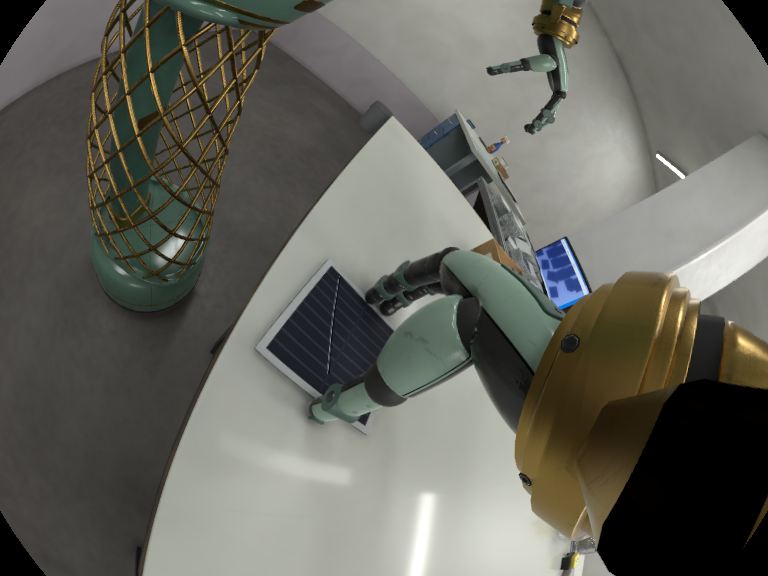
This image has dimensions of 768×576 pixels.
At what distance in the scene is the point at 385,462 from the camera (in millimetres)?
139

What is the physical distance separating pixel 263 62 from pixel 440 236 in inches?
94.95

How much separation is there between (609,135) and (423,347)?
3498 mm

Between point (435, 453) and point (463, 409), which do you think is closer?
point (435, 453)

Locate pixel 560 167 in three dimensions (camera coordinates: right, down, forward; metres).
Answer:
(1.995, -1.362, 2.352)

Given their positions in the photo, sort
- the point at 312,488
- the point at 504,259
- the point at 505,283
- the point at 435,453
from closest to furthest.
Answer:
1. the point at 505,283
2. the point at 312,488
3. the point at 435,453
4. the point at 504,259

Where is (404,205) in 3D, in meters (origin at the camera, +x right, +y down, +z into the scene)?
(0.023, -0.092, 0.290)

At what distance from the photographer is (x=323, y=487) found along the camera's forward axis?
10.6cm

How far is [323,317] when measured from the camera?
14.9 centimetres

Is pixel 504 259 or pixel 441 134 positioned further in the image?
pixel 441 134

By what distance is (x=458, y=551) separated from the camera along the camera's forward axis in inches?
5.49

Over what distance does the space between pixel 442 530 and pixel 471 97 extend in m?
2.896

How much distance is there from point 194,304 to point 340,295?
82.6cm

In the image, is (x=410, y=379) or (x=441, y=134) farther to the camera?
(x=441, y=134)

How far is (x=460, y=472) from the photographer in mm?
182

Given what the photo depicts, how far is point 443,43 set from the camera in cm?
167.0

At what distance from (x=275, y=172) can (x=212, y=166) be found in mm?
926

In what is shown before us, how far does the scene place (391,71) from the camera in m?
1.965

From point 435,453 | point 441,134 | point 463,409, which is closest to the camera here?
point 435,453

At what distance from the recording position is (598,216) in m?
2.651

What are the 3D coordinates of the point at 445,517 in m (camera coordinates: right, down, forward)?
(0.047, 0.177, 0.149)

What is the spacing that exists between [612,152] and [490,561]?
360.9 centimetres

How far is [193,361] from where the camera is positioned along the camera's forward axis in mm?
663
